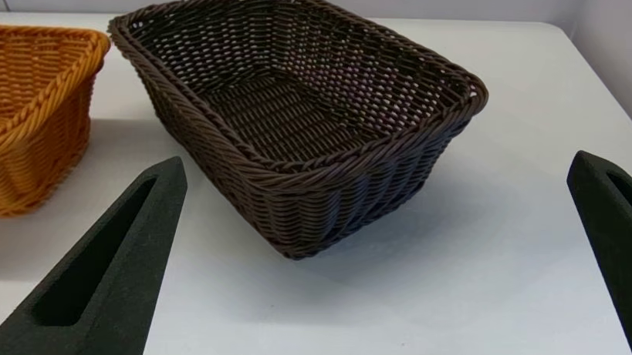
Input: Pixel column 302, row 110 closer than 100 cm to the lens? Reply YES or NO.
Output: YES.
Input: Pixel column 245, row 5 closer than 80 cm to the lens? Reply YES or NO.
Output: YES.
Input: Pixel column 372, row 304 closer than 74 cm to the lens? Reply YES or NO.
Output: YES.
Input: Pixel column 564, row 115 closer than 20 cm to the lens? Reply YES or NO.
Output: NO.
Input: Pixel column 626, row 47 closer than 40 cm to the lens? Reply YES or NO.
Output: NO.
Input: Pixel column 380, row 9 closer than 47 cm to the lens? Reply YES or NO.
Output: NO.
